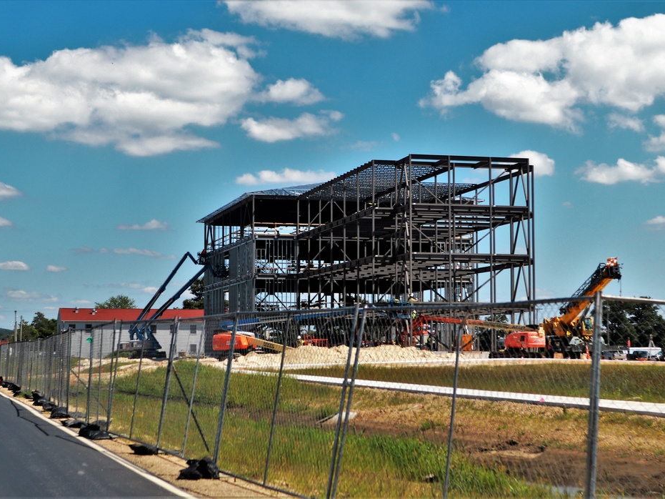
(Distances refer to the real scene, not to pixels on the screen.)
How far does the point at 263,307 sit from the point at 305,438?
43792 millimetres

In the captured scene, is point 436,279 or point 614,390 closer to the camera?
point 614,390

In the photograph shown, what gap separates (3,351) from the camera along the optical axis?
42.7 m

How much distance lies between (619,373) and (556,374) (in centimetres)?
55

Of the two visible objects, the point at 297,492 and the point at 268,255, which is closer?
the point at 297,492

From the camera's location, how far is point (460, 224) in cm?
4593

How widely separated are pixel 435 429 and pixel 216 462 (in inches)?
172

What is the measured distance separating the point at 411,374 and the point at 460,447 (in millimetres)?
1948

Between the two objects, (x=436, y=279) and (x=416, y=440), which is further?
(x=436, y=279)

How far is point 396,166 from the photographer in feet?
140

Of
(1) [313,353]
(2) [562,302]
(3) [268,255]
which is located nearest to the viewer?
(2) [562,302]

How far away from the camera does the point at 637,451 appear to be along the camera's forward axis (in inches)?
484

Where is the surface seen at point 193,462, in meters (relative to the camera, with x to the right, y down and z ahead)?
(-2.07, 3.16, 11.63)

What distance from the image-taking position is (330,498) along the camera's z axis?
8781 millimetres

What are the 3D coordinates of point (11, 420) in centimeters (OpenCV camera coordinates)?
(-796, 425, 1940)

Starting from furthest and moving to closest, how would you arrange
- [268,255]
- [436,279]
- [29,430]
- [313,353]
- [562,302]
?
[268,255] → [436,279] → [29,430] → [313,353] → [562,302]

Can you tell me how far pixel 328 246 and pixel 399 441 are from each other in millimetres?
47845

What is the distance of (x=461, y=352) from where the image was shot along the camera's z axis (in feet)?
26.7

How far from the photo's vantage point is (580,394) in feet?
23.5

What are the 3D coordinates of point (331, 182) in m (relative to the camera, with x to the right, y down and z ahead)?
(-0.04, -4.12, 48.31)

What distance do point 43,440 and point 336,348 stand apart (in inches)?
331

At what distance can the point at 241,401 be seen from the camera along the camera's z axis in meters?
11.6

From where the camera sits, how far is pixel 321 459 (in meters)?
9.87
